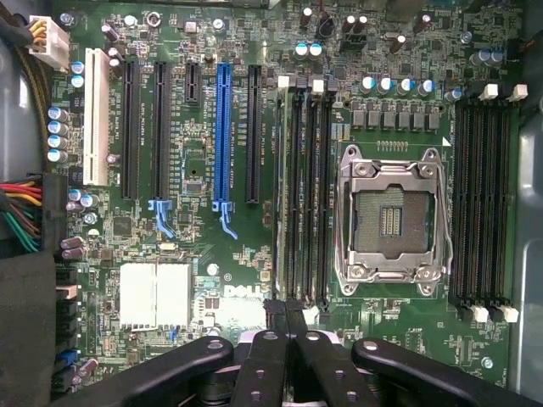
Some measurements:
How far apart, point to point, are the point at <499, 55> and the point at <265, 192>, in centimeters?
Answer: Around 19 centimeters
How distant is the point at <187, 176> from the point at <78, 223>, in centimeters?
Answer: Around 8 centimeters
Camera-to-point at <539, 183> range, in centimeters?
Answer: Around 22 centimeters
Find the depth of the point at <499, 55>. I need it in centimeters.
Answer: Around 23 centimeters
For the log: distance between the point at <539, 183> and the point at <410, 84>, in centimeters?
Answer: Around 11 centimeters
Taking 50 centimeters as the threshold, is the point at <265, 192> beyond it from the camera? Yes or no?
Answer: No
